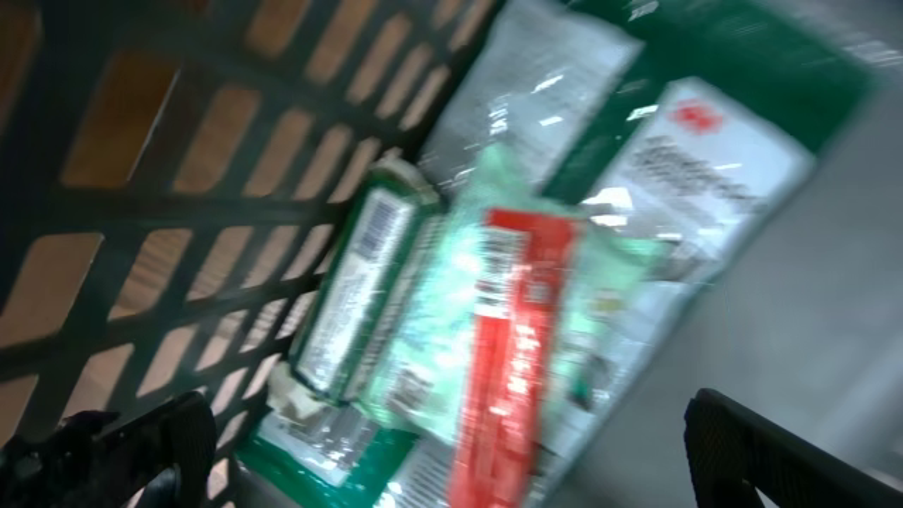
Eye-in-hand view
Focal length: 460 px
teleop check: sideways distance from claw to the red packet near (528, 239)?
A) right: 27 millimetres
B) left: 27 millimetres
A
